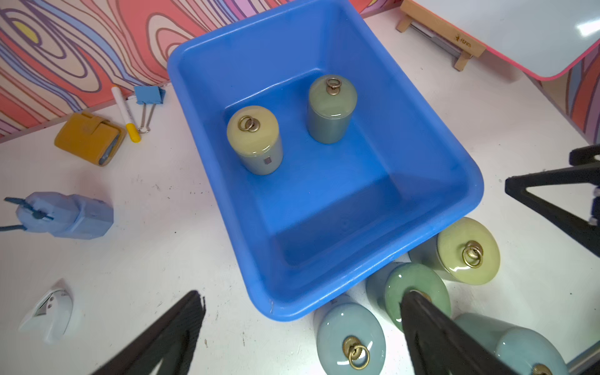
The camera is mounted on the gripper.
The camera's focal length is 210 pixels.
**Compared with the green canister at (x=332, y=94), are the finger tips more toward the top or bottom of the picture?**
The finger tips are nearer the bottom of the picture than the green canister at (x=332, y=94).

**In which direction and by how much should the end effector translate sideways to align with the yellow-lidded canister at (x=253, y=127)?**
That's 0.070 m left.

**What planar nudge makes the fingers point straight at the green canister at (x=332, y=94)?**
Move the gripper 0.049 m right and 0.057 m up.

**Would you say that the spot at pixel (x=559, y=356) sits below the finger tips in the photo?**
Yes.

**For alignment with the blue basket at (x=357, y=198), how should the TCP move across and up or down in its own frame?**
To center the blue basket at (x=357, y=198) on the tool axis, the gripper moves 0.102 m right and 0.105 m down.

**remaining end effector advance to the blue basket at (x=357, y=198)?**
0.265 m.

